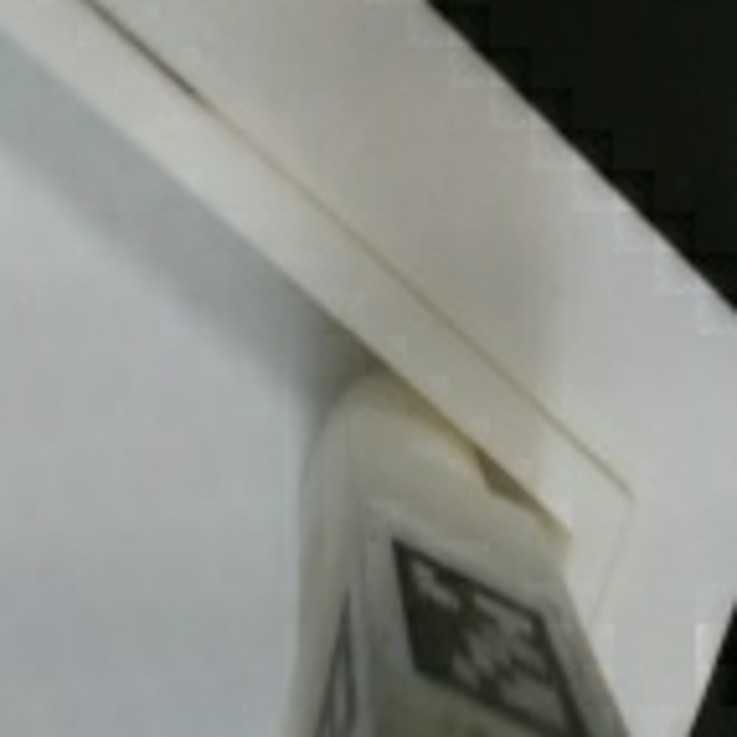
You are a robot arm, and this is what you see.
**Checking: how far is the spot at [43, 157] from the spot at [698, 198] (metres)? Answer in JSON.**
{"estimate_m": 0.112}

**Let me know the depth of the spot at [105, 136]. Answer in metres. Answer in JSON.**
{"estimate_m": 0.135}

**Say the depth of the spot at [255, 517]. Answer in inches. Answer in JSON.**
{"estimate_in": 5.7}

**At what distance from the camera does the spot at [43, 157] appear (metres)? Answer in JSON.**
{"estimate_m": 0.135}

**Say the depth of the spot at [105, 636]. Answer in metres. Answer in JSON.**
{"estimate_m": 0.147}

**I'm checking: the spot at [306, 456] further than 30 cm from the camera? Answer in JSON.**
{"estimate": false}

